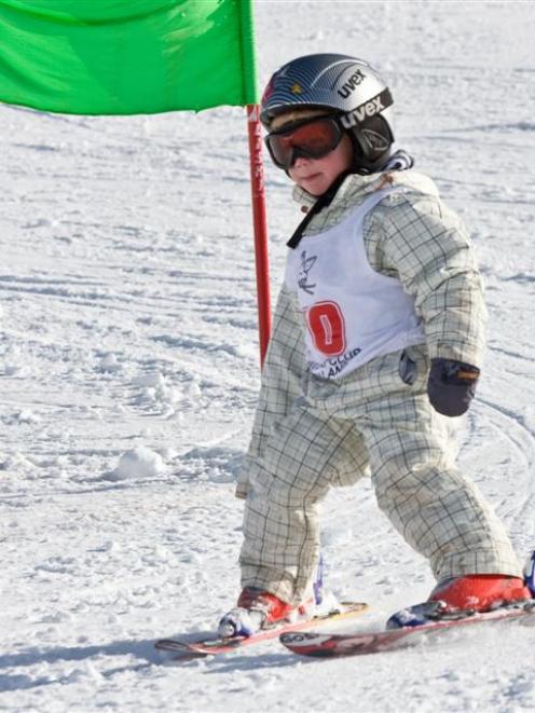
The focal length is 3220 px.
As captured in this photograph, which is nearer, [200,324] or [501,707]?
[501,707]

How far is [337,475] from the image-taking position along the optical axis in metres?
7.85

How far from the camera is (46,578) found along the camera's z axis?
909cm

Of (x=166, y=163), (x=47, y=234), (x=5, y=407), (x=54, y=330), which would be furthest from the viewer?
(x=166, y=163)

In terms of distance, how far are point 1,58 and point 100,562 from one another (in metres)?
2.50

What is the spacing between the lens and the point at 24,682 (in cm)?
721

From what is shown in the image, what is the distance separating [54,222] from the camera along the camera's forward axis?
2014 centimetres

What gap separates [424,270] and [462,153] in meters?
15.6

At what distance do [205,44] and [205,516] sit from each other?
5.32ft

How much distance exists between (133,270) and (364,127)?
10.3 m

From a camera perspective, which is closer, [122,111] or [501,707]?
[501,707]

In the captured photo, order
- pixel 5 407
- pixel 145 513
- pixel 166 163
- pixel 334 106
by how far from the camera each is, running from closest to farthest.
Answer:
1. pixel 334 106
2. pixel 145 513
3. pixel 5 407
4. pixel 166 163

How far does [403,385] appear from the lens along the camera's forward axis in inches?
295

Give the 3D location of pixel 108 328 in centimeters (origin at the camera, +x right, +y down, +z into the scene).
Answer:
(-78, -14, 1582)

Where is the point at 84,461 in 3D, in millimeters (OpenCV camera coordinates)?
(-673, 385, 11852)

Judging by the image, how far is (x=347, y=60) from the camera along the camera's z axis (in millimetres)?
7879

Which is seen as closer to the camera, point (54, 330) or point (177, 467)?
point (177, 467)

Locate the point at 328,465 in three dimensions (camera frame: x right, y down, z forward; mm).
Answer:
(147, 264, 7789)

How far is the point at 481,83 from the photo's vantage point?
27.0 metres

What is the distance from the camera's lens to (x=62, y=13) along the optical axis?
1112 centimetres

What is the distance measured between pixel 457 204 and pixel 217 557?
10.9m

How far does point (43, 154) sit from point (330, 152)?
1668cm

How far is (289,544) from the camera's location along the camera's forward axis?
790cm
